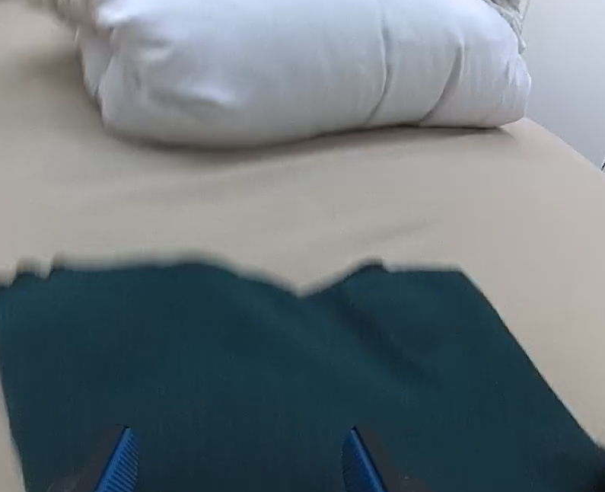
how far away is the white folded duvet at 298,36 from the camera in this shot
In cm, please. No need to be exact. Just the number. 35
Quick one: depth of the spot at pixel 449,234 (cm)? No need to be exact. Just the number. 38
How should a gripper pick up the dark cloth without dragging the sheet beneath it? Pinch only the dark cloth near an edge and lift it gently straight up before moving it.
Checking: how far is the spot at pixel 478,167 from my camera right now (cm)? No need to be exact. Just the number. 54
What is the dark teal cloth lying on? A beige sheet-covered surface
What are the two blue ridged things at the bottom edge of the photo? They are the tips of the gripper's fingers.
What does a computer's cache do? It keeps frequently used data close at hand so it can be fetched faster.
